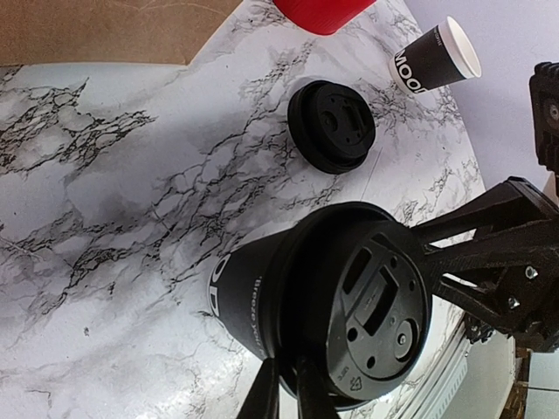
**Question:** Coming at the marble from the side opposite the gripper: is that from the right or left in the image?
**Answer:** left

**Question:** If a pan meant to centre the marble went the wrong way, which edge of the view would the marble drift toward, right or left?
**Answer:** left

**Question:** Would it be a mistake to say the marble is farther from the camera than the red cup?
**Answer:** yes

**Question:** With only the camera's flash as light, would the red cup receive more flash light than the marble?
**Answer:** no

